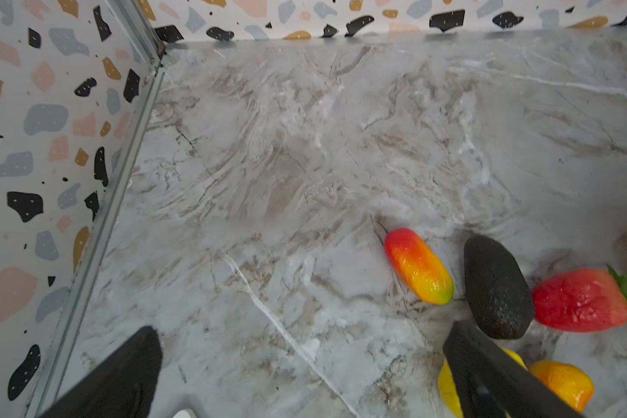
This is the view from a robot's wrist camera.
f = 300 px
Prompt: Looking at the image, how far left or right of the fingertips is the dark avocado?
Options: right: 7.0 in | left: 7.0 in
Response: right: 7.0 in

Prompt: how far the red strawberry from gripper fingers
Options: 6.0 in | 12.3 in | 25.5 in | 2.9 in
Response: 12.3 in

